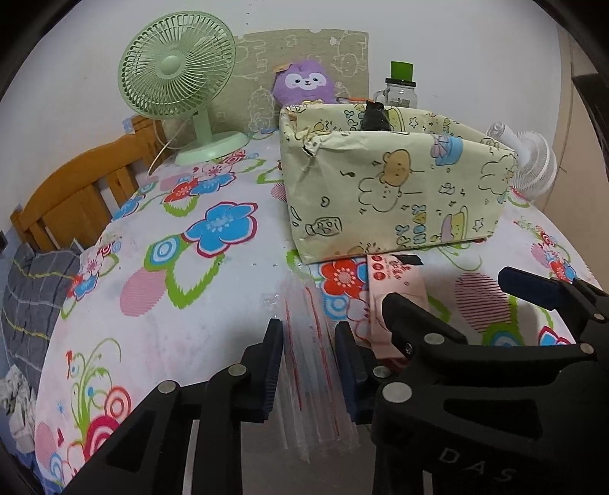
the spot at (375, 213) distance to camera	146 mm
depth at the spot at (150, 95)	243 mm
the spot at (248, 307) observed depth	157 mm
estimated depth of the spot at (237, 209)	246 mm
